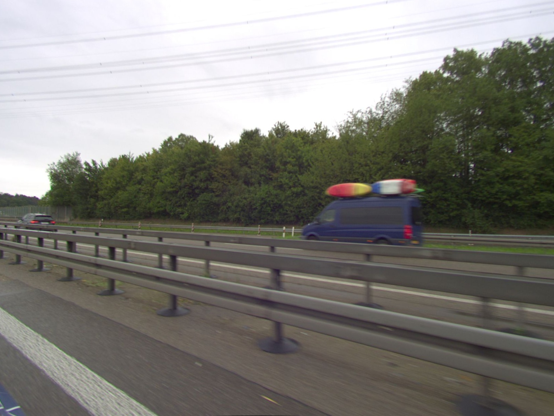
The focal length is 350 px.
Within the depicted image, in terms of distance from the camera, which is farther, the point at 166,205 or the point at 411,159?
the point at 166,205

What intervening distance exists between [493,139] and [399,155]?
297 inches

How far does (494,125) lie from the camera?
31.5m

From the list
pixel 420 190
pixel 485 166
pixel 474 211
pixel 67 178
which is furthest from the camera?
pixel 67 178

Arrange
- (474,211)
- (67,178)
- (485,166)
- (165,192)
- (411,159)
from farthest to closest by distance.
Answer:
1. (67,178)
2. (165,192)
3. (411,159)
4. (485,166)
5. (474,211)

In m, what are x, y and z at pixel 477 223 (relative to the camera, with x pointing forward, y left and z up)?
(13.41, -7.53, -0.55)

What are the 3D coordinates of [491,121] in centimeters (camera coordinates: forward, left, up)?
(3154, -1883, 739)

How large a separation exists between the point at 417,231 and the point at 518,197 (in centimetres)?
2215

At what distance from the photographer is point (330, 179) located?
4079 cm

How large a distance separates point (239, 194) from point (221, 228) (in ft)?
16.8

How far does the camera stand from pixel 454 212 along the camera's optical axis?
13.8 metres

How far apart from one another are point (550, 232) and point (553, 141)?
23.8ft

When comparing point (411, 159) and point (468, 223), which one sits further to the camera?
point (411, 159)

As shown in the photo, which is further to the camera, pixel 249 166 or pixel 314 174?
pixel 249 166

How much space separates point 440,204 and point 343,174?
27.0m

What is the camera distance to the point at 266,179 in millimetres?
45773

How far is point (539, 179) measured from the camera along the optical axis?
30325 mm

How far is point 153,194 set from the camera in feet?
180

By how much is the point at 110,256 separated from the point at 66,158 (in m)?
70.7

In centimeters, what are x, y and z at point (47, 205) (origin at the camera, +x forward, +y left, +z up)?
(7613, 5237, 64)

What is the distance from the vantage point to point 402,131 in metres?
33.8

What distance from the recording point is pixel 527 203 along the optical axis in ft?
97.8

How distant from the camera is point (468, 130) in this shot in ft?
102
